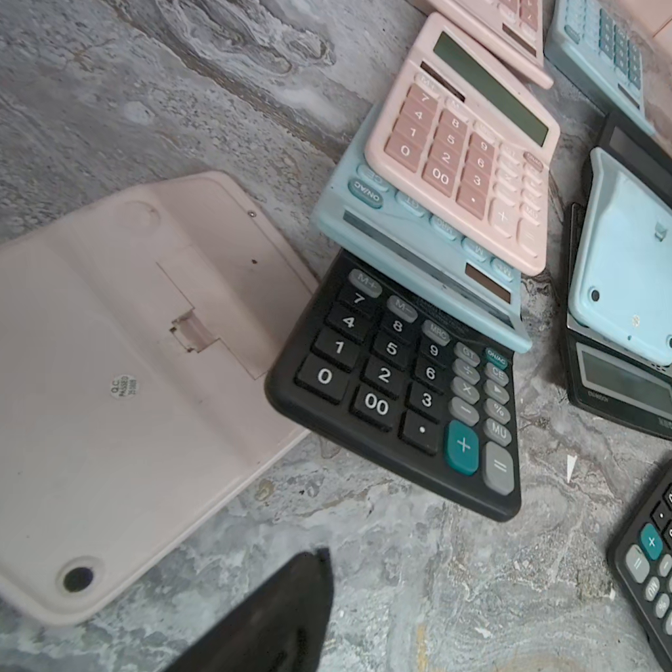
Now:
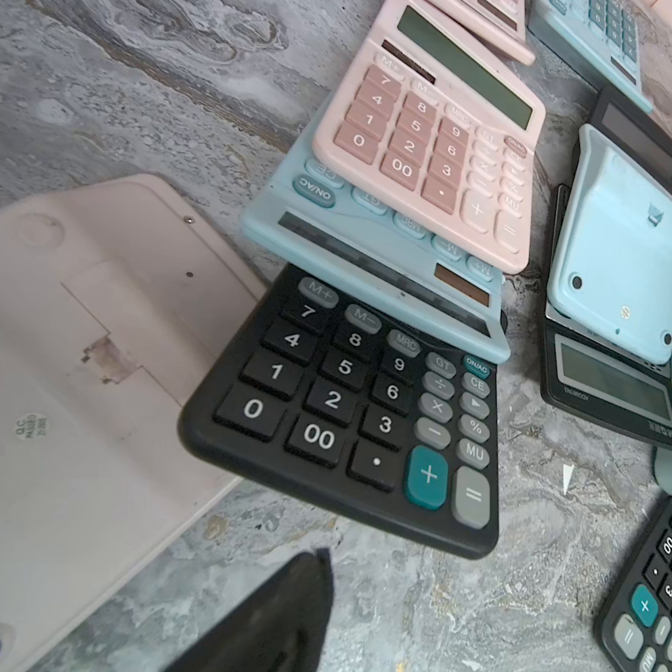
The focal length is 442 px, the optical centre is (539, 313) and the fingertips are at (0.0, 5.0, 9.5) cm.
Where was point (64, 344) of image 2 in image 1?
[156, 315]
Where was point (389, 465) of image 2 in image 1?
[432, 434]
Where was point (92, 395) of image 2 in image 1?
[177, 362]
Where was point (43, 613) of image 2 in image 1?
[125, 552]
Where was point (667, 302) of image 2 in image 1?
out of view
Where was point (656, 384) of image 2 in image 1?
[662, 384]
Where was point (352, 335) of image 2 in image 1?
[395, 322]
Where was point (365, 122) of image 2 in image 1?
[409, 134]
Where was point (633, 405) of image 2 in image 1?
[645, 404]
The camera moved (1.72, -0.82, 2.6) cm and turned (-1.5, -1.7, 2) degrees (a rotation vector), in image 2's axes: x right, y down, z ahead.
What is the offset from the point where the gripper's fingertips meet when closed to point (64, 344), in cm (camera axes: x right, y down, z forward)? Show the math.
Same point in image 1: (156, 315)
Lens distortion: small
With the camera's turn undone = (156, 315) rotated by (1.5, 1.7, -2) degrees = (179, 316)
Disparity in x = 179 − 64 = 115 px
Pixels from centre = 179 − 539 = -360 px
Depth = (focal length × move right − pixels from centre × move ahead) ÷ disparity = (442 × 1.72 − (-360) × 2.6) ÷ 115 = (760.24 − (-936)) ÷ 115 = 1696.24 ÷ 115 = 14.7 cm
Right of the camera ≈ -15.9 cm
Down from the camera ≈ 0.9 cm
From the fingertips = (right, down, depth) − fingertips = (-15.9, 0.9, 14.7) − (0.0, 5.0, 9.5) = (-15.9, -4.1, 5.2) cm
Between the fingers? no
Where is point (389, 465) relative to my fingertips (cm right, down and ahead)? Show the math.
Same point in image 1: (432, 434)
Lens distortion: small
With the camera's turn undone = (432, 434) rotated by (1.5, 1.7, -2) degrees = (450, 424)
Disparity in x = 450 − 389 = 61 px
Pixels from centre = 450 − 539 = -89 px
Depth = (focal length × move right − pixels from centre × move ahead) ÷ disparity = (442 × 1.72 − (-89) × 2.6) ÷ 61 = (760.24 − (-231.4)) ÷ 61 = 991.64 ÷ 61 = 16.3 cm
Right of the camera ≈ -5.5 cm
Down from the camera ≈ 5.2 cm
From the fingertips = (right, down, depth) − fingertips = (-5.5, 5.2, 16.3) − (0.0, 5.0, 9.5) = (-5.5, 0.2, 6.8) cm
Between the fingers? no
